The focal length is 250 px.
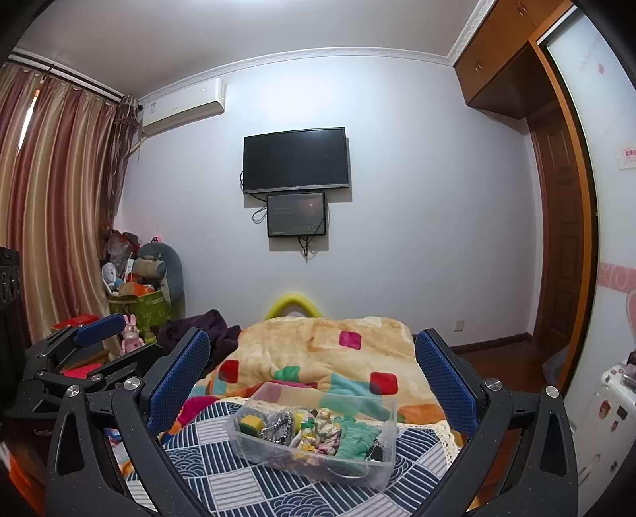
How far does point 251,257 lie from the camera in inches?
67.22

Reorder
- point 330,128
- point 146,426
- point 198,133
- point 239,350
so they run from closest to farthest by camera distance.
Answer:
point 146,426
point 239,350
point 330,128
point 198,133

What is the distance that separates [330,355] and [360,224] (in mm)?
1035

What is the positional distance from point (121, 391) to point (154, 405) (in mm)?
14

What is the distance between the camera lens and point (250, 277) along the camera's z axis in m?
1.726

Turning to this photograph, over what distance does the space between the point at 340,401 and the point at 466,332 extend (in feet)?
5.640

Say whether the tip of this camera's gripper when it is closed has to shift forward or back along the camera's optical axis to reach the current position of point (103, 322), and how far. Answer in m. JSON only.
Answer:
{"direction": "forward", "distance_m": 0.032}

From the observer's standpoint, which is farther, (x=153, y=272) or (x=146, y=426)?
(x=153, y=272)

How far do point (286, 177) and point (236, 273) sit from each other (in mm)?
764

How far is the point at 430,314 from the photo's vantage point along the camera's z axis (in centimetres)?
162.8

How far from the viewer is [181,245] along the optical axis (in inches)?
69.08

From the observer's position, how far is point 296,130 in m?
1.503

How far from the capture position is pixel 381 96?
146.8cm

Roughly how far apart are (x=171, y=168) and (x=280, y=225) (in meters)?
1.122

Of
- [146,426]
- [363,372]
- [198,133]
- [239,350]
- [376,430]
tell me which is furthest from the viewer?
[198,133]

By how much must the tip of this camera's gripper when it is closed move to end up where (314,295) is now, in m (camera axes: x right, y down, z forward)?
(0.022, 0.175, 1.565)

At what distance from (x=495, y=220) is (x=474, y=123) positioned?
80.1cm

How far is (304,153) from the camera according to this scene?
1.517 meters

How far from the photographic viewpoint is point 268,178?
1.560 meters

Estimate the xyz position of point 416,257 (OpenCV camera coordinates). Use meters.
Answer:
(0.731, -0.052, 1.589)

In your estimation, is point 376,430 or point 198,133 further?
point 198,133

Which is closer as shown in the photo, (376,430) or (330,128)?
(376,430)

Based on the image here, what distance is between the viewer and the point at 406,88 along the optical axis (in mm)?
1435

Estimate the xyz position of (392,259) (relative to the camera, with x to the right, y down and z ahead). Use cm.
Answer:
(55.5, -3.5, 160.9)

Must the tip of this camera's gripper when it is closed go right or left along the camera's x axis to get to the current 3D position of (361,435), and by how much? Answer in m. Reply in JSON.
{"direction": "right", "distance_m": 0.075}

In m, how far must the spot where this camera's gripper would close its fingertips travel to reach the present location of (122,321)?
0.192

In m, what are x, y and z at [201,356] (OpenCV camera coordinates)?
(-0.051, 0.043, 0.102)
